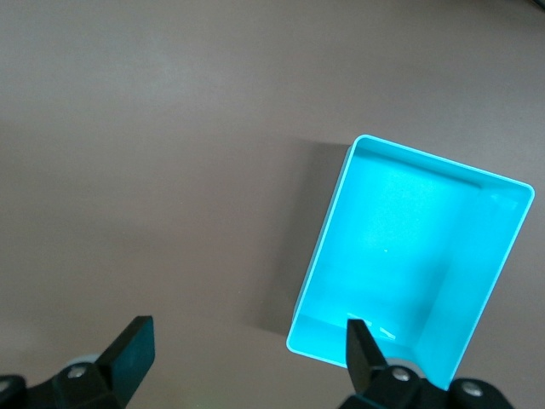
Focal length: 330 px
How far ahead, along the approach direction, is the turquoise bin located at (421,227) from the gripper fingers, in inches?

14.3

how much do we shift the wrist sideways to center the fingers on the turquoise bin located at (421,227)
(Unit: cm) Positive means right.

+25.0

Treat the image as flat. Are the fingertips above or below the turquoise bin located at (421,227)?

below

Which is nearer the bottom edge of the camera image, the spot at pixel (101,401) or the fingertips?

the spot at pixel (101,401)

